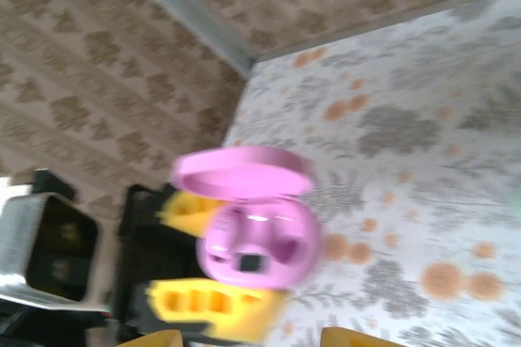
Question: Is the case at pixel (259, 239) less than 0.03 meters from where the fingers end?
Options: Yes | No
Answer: No

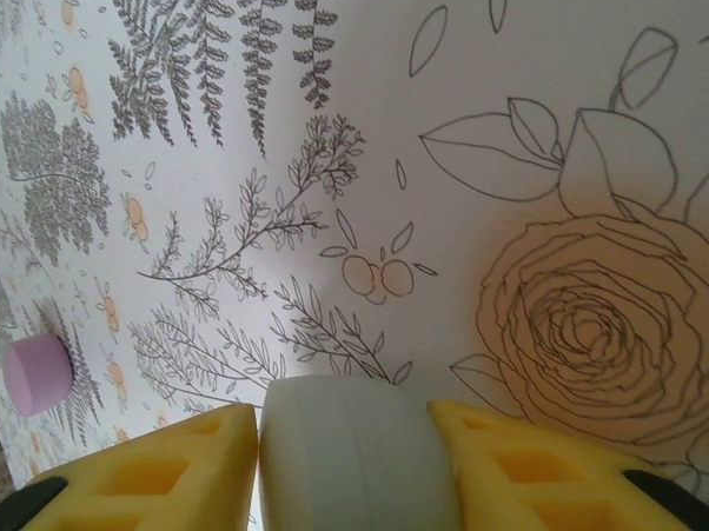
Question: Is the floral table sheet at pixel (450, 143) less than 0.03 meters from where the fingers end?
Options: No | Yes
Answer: No

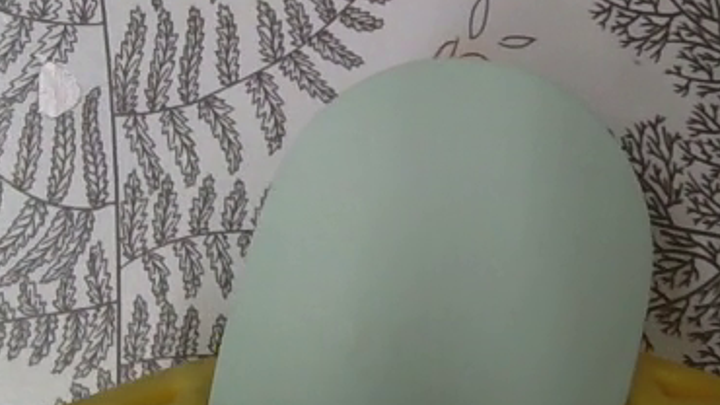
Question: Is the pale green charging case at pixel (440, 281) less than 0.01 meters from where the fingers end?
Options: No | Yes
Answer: No

